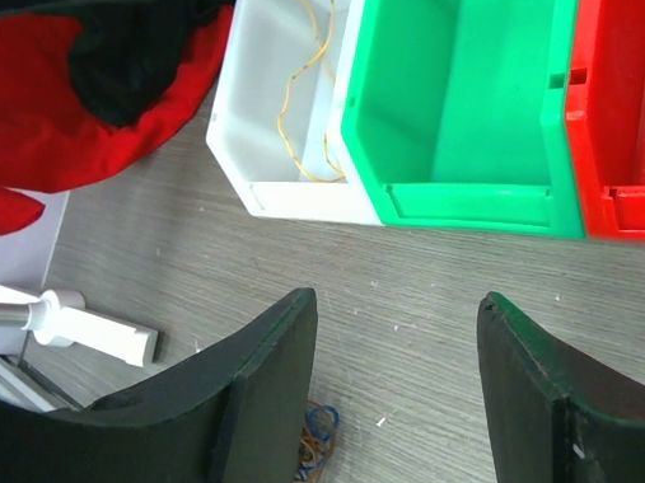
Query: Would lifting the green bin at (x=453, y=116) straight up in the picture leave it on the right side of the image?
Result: yes
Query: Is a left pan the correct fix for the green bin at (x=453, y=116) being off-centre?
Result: no
